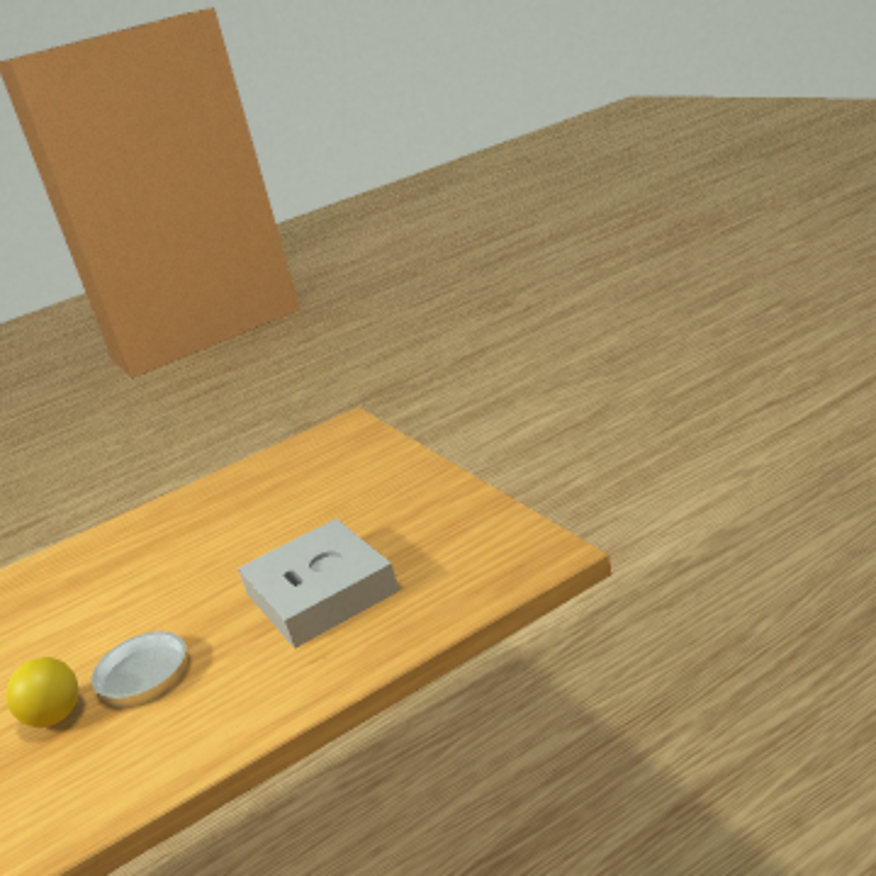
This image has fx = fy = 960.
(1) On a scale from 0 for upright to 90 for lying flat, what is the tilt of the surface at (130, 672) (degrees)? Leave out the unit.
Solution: 89
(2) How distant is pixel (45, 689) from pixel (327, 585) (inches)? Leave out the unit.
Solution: 11.3
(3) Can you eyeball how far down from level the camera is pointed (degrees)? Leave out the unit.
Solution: 27
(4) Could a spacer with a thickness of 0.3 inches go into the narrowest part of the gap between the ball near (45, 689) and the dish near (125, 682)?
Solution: Yes.
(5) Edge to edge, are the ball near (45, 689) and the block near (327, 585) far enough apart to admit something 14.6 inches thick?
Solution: No.
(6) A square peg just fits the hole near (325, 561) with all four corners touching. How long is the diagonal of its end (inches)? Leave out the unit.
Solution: 1.4
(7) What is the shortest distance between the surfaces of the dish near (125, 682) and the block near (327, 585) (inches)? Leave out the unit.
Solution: 3.5
